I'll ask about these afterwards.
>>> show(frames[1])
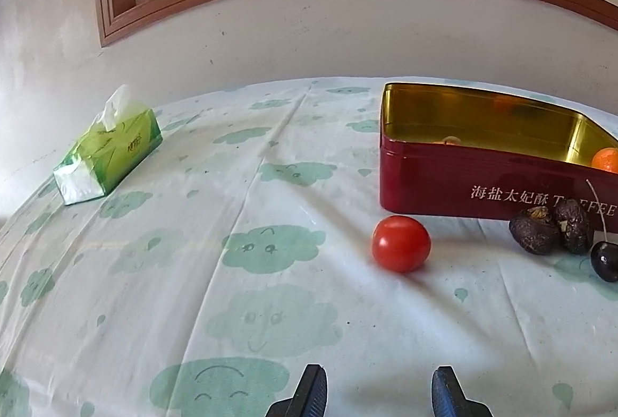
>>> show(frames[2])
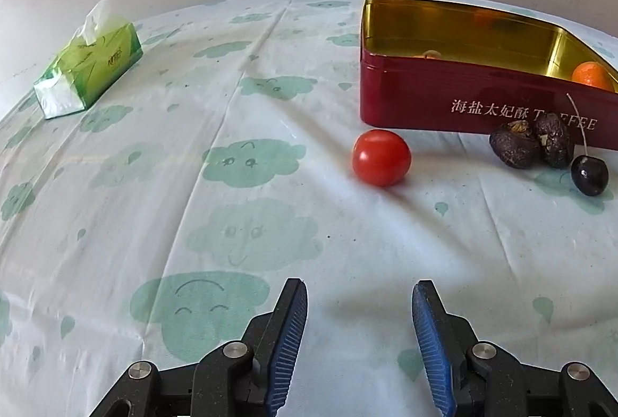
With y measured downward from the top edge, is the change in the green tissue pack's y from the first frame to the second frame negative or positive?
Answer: negative
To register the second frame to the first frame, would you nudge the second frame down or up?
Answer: down
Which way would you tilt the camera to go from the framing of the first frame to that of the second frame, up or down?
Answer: down
